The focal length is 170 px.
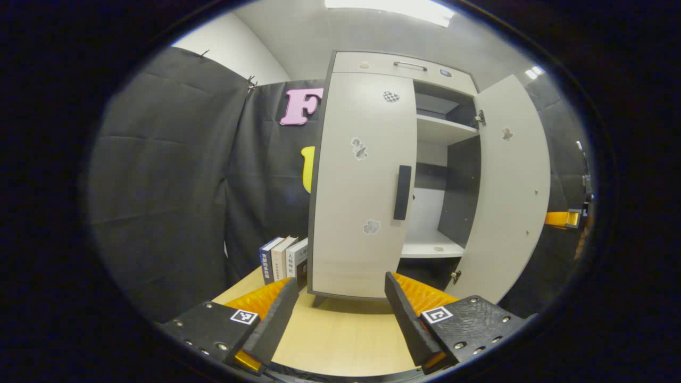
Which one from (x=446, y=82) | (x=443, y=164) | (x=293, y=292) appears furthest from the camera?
(x=443, y=164)

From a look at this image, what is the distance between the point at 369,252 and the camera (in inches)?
18.28

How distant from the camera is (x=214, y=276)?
0.743 meters

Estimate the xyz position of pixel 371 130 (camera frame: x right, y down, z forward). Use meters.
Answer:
(0.084, -0.199, 0.427)

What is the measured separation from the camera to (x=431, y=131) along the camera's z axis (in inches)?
20.33

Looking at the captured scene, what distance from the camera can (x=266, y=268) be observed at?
0.548 meters

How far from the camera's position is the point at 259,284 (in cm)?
62.7

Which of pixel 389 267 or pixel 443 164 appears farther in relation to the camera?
pixel 443 164

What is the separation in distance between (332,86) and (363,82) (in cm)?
9.9

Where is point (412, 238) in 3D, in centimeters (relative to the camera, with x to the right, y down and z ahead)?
(29.0, 20.1, 62.8)

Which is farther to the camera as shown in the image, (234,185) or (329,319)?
(234,185)

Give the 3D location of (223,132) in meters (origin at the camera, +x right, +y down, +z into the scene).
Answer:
(-0.785, -0.480, 0.870)

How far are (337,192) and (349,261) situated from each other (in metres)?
0.241

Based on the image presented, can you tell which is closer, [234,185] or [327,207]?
[327,207]

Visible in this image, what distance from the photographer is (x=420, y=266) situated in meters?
0.714

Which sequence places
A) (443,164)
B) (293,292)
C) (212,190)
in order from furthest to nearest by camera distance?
(212,190) > (443,164) > (293,292)

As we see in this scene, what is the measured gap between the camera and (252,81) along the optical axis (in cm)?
101.9

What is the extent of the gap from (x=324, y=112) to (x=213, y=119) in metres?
0.887

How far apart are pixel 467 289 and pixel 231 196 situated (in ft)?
4.432

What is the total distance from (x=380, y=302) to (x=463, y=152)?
793 millimetres

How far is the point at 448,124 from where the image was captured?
418 millimetres

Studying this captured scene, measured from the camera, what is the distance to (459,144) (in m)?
0.547

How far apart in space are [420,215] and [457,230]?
0.206 meters
